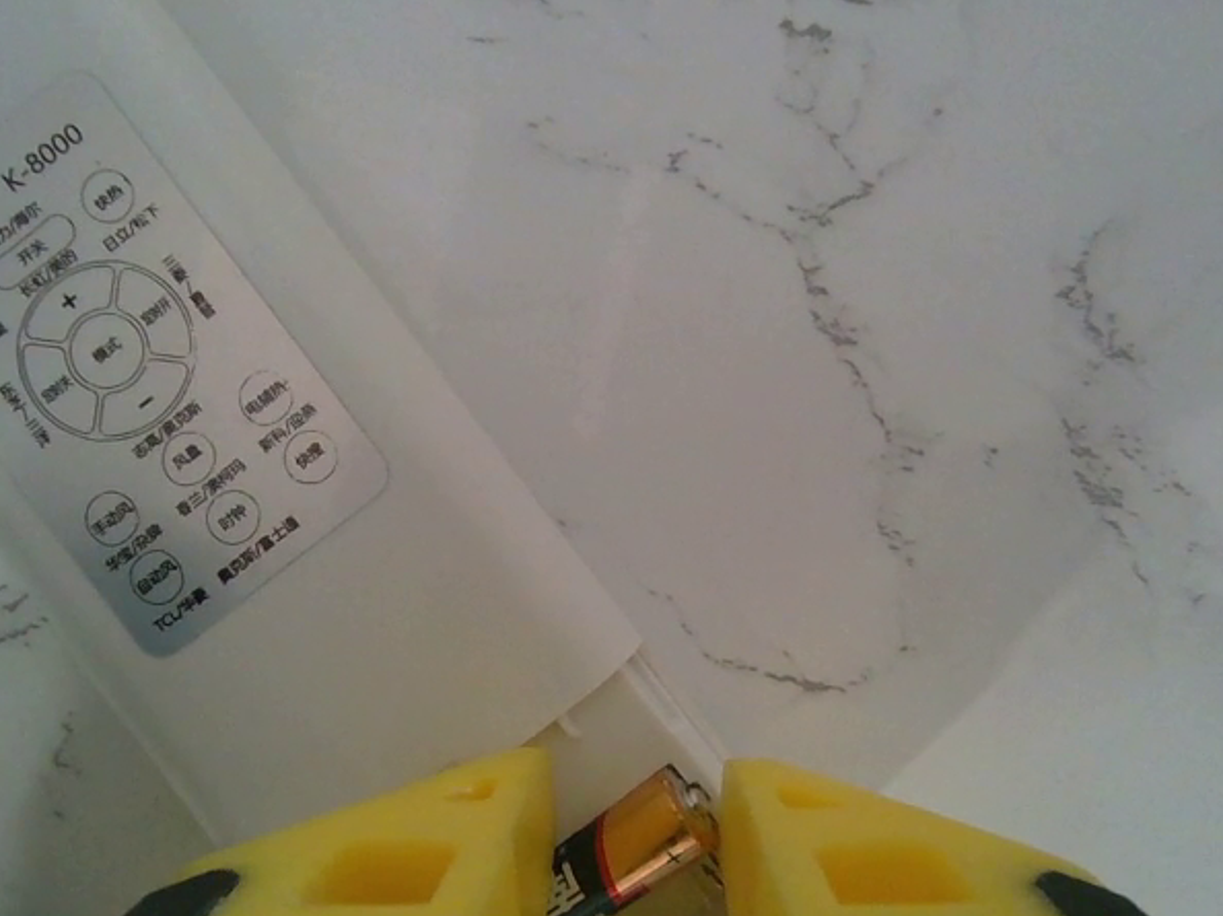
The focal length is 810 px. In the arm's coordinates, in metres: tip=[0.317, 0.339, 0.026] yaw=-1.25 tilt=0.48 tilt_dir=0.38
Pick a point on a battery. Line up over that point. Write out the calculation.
Battery: at (618, 855)
Where the gripper would land: (638, 793)
Gap right in the picture ~ -0.002 m
Gap up in the picture ~ -0.006 m
Picture right, in the arm's axes = (cos(yaw), sin(yaw)) = (cos(-1.25), sin(-1.25)) = (0.315, -0.949)
Picture up, in the arm's axes = (-sin(yaw), cos(yaw)) = (0.949, 0.315)
Move = gap right * picture right + gap up * picture up = -0.002 * (0.315, -0.949) + (-0.006) * (0.949, 0.315) = (-0.006, 0.000) m
New position = tip + move = (0.317, 0.339) + (-0.006, 0.000) = (0.311, 0.339) m
Length of the move = sqrt((-0.006)**2 + 0.000**2) = 0.006 m
Lined up before moving (within 0.02 m)? 0.006 < 0.02, so yes
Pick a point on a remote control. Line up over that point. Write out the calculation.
Remote control: at (431, 661)
Where the gripper would land: (638, 793)
Gap right in the picture ~ -0.024 m
Gap up in the picture ~ 0.015 m
Picture right, in the arm's axes = (cos(yaw), sin(yaw)) = (cos(-1.25), sin(-1.25)) = (0.315, -0.949)
Picture up, in the arm's axes = (-sin(yaw), cos(yaw)) = (0.949, 0.315)
Move = gap right * picture right + gap up * picture up = -0.024 * (0.315, -0.949) + 0.015 * (0.949, 0.315) = (0.007, 0.028) m
New position = tip + move = (0.317, 0.339) + (0.007, 0.028) = (0.324, 0.367) m
Length of the move = sqrt(0.007**2 + 0.028**2) = 0.029 m
Lined up before moving (within 0.02 m)? 0.029 >= 0.02, so no
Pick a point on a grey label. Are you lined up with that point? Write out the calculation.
Grey label: at (171, 373)
Where the gripper would land: (638, 793)
Gap right in the picture ~ -0.056 m
Gap up in the picture ~ 0.049 m
Picture right, in the arm's axes = (cos(yaw), sin(yaw)) = (cos(-1.25), sin(-1.25)) = (0.315, -0.949)
Picture up, in the arm's axes = (-sin(yaw), cos(yaw)) = (0.949, 0.315)
Move = gap right * picture right + gap up * picture up = -0.056 * (0.315, -0.949) + 0.049 * (0.949, 0.315) = (0.029, 0.069) m
New position = tip + move = (0.317, 0.339) + (0.029, 0.069) = (0.346, 0.408) m
Length of the move = sqrt(0.029**2 + 0.069**2) = 0.075 m
Lined up (within 0.02 m)? 0.075 >= 0.02, so no
